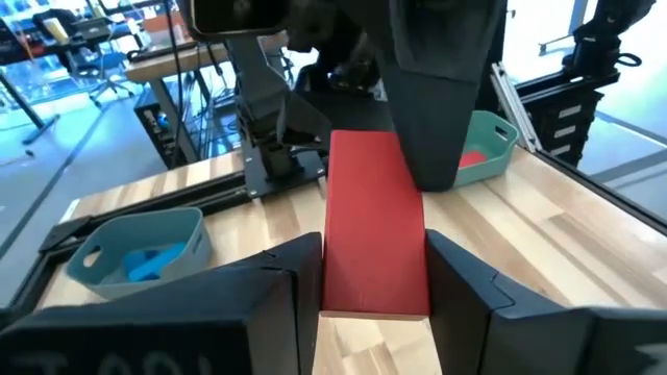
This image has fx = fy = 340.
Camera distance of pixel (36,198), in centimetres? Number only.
245.1
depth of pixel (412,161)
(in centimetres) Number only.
9.7
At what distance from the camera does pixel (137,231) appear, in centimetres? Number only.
46.3
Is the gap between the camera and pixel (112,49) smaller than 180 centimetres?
No.
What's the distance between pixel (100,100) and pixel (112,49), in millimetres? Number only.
703
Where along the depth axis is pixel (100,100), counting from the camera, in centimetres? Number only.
393.3
